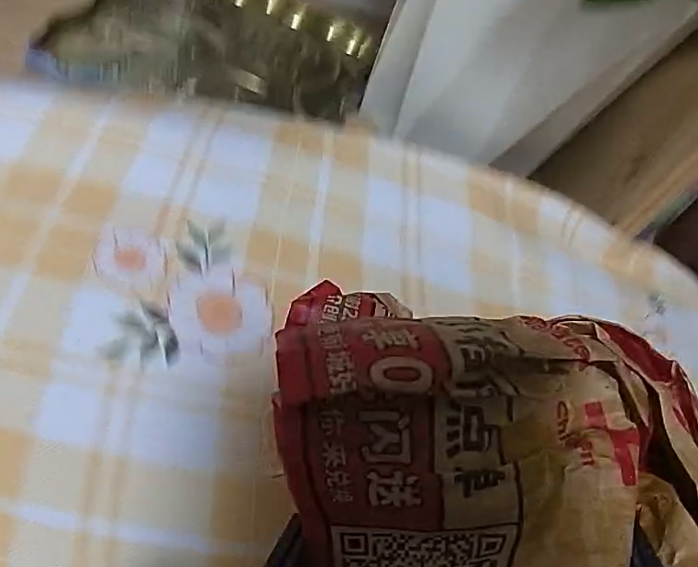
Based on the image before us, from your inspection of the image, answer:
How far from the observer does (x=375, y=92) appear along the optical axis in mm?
349

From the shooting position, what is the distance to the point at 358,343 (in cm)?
10.5

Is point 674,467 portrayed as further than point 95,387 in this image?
No

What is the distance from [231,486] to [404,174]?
18.6 centimetres

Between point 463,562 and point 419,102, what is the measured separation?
0.27 m

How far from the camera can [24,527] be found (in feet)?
0.41

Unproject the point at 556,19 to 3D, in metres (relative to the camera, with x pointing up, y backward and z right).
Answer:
(0.135, -0.247, 0.095)

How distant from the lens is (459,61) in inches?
11.30

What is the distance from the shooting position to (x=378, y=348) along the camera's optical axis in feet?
0.34

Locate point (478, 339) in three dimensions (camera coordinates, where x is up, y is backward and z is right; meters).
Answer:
(-0.011, -0.106, 0.025)

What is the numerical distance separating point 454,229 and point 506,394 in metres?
0.19

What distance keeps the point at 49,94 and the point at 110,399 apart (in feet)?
0.52

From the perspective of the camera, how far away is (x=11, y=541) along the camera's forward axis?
12.1cm

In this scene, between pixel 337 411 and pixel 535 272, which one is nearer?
pixel 337 411

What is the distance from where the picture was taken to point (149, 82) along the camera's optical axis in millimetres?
301

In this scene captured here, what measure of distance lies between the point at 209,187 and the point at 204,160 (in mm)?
17

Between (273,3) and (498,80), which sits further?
(273,3)

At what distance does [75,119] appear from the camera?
0.23 meters

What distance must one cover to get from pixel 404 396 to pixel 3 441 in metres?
0.12

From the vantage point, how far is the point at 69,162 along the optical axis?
0.688 feet

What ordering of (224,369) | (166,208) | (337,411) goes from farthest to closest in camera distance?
1. (166,208)
2. (224,369)
3. (337,411)

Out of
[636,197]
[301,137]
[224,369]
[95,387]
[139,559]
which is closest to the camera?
[139,559]

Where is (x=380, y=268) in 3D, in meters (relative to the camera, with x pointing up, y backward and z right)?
(0.006, -0.242, 0.013)
